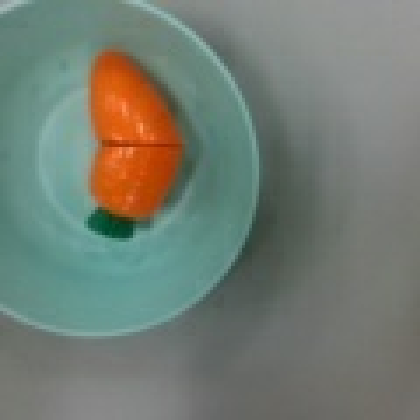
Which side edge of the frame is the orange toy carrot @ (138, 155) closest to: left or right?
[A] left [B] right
[A] left
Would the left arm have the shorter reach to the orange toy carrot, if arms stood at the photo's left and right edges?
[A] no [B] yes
[B] yes
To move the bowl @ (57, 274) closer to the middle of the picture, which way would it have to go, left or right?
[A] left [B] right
[B] right
